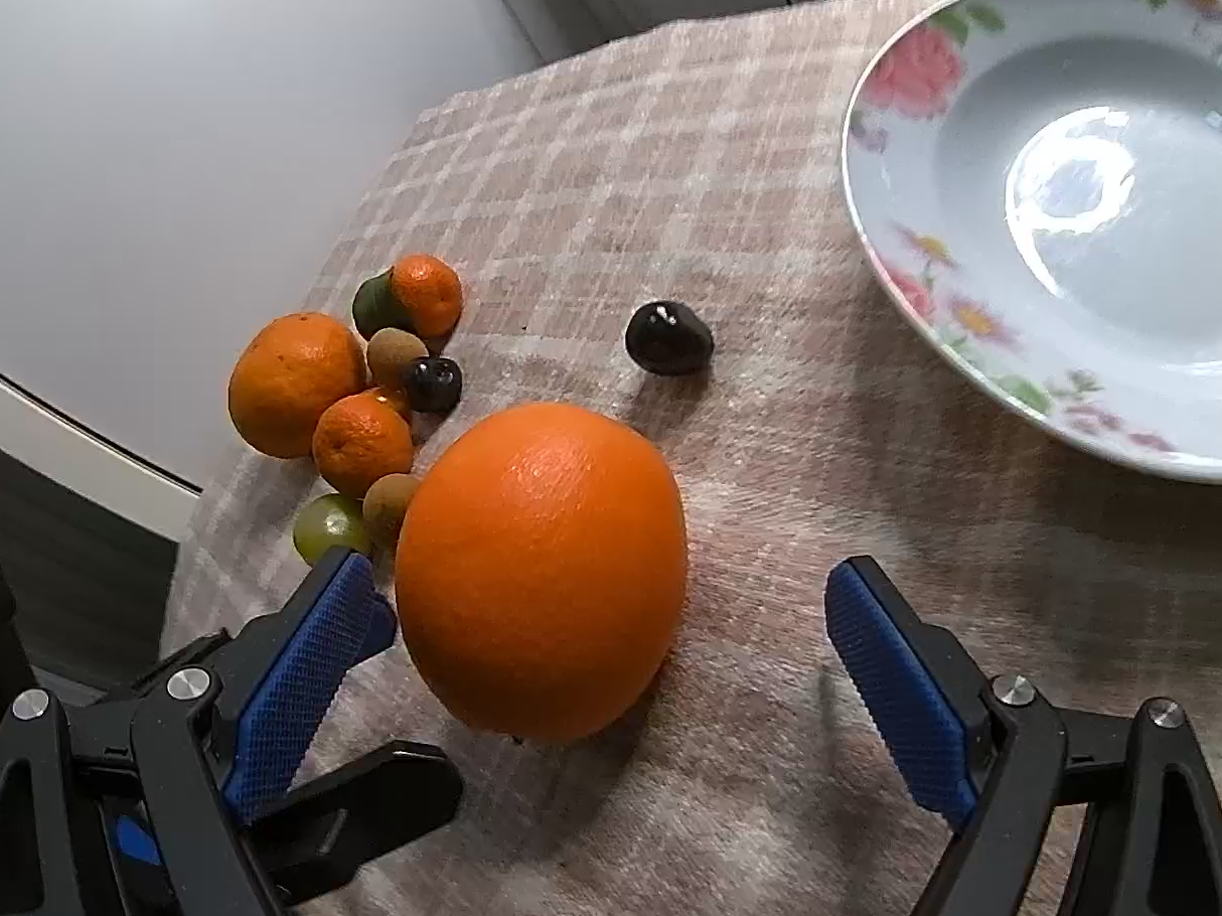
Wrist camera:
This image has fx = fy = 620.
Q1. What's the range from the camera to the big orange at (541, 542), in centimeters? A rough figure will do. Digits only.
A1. 11

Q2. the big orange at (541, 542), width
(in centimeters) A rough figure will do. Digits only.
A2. 6

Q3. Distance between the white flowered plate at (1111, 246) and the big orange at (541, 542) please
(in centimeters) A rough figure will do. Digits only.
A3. 16

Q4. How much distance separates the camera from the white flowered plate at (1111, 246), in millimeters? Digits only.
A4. 117

